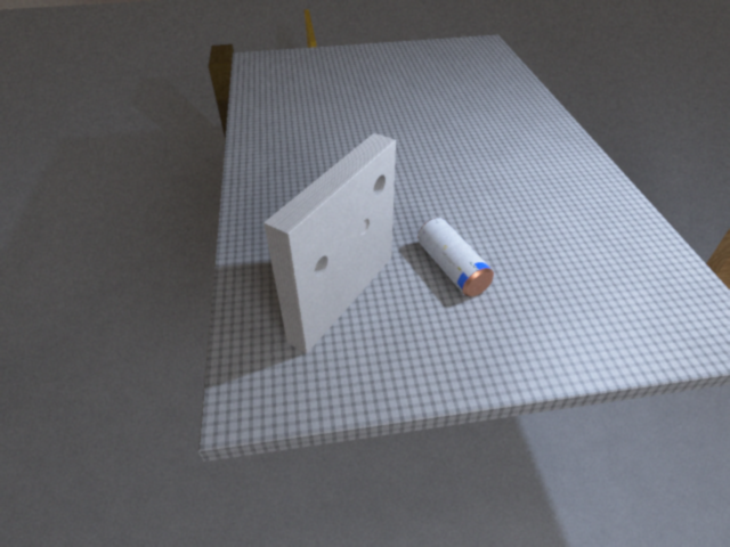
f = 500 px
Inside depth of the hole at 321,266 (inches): 0.5 in
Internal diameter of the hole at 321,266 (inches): 1.1 in
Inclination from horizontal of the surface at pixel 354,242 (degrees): 90°
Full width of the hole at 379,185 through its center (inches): 1.2 in
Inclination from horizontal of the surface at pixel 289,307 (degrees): 90°
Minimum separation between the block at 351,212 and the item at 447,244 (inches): 1.8 in
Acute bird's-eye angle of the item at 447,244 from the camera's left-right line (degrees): 64°
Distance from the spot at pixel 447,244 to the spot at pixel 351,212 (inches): 7.4 in
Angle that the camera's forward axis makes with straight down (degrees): 45°
